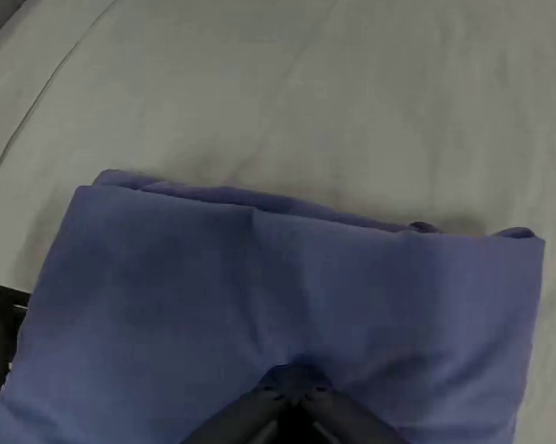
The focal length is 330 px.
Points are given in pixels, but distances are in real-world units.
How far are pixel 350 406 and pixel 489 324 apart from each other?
0.061m

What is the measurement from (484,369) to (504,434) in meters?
0.031

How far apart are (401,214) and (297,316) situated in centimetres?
6.5

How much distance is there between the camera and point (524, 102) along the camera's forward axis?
145 millimetres

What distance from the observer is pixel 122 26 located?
0.904ft

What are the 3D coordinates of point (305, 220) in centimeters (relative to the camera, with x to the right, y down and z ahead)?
(1.0, 0.0, 12.7)

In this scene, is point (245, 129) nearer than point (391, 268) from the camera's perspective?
No

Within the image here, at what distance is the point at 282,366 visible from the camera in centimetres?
10.9

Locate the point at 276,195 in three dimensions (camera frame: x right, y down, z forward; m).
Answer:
(-0.001, -0.013, 0.158)

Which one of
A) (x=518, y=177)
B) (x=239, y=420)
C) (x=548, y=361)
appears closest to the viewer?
(x=239, y=420)

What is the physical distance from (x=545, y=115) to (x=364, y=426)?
0.182 m

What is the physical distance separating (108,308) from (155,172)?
0.280 feet

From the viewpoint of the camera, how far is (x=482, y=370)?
0.309 feet

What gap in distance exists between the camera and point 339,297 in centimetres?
11.2

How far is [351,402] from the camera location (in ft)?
0.270

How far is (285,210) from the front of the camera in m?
0.143

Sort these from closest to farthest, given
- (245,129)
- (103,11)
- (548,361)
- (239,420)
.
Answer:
(239,420) → (548,361) → (245,129) → (103,11)

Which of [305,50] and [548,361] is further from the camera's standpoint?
[305,50]

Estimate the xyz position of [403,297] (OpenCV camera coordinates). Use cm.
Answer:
(4.3, 2.6, 10.7)

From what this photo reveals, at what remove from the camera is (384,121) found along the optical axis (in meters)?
0.160

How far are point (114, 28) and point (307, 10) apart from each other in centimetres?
20.6

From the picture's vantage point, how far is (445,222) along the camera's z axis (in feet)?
0.437

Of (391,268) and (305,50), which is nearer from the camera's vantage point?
(391,268)
